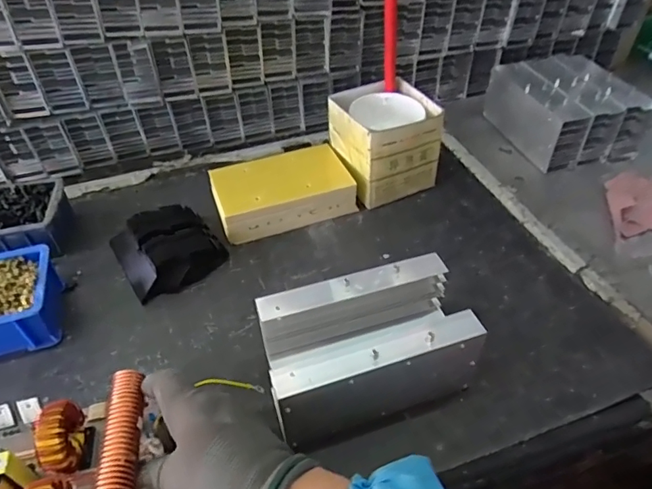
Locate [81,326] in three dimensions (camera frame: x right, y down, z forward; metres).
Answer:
(-0.253, 0.085, 0.499)

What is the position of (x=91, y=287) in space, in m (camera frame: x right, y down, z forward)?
(-0.265, 0.049, 0.543)

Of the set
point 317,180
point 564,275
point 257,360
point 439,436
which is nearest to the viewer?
point 439,436

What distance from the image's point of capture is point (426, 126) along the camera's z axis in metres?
0.599

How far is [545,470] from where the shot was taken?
392 mm

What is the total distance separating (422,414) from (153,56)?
0.558 meters

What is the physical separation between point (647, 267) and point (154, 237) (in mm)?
559

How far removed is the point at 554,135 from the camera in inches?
26.48

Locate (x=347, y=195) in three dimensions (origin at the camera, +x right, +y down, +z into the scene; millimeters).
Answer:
(27, -62, 610)

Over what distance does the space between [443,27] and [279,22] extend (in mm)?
274

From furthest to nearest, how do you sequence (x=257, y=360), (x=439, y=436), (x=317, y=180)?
(x=317, y=180) → (x=257, y=360) → (x=439, y=436)

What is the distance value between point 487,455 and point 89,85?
658 mm

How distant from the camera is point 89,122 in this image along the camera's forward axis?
0.688 metres

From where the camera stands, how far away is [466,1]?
2.509 feet

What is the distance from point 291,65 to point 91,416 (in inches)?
21.41

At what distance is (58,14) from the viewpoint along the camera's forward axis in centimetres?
59.3

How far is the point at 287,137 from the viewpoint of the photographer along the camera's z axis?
79.3 centimetres

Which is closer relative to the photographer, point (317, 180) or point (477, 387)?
point (477, 387)

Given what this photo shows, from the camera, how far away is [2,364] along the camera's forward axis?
1.553 ft

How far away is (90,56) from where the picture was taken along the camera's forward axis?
639 millimetres

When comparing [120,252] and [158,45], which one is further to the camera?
[158,45]

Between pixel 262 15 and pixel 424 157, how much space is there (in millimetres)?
300
